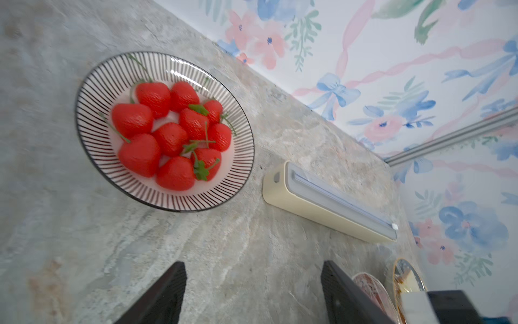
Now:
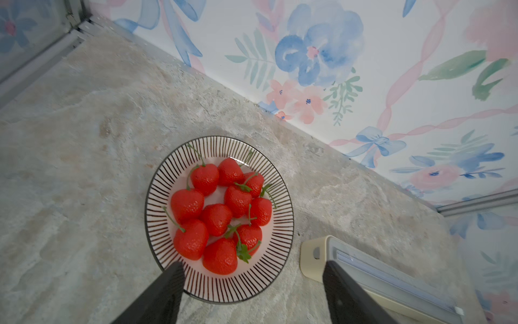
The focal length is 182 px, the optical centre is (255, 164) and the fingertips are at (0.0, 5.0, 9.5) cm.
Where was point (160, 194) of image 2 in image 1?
[96, 105]
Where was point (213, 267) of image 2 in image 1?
[167, 182]
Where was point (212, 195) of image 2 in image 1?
[163, 118]
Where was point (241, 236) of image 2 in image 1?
[198, 155]
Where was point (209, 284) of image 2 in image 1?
[163, 198]
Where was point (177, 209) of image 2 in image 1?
[120, 123]
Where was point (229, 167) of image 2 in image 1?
[183, 89]
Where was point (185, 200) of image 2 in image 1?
[129, 112]
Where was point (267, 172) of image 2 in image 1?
[226, 102]
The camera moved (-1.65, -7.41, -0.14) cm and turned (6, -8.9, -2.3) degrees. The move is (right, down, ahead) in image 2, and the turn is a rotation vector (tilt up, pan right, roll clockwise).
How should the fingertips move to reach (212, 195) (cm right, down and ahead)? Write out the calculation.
Match in image 1: (163, 118)
Lens distortion: small, but non-square pixels can throw off triangulation
Estimated depth ≈ 25.6 cm
Right of the camera ≈ -6.1 cm
Down from the camera ≈ 4.0 cm
Offset = (right, down, depth) - fingertips = (-6.1, 4.0, 25.6) - (0.0, 5.0, 9.5) = (-6.1, -1.0, 16.1) cm
Between the fingers? no
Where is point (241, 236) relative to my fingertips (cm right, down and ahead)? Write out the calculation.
Match in image 1: (198, 155)
Lens distortion: small, but non-square pixels can throw off triangulation
Estimated depth ≈ 22.8 cm
Right of the camera ≈ -1.7 cm
Down from the camera ≈ 8.5 cm
Offset = (right, down, depth) - fingertips = (-1.7, 8.5, 22.8) - (0.0, 5.0, 9.5) = (-1.7, 3.5, 13.3) cm
Between the fingers? no
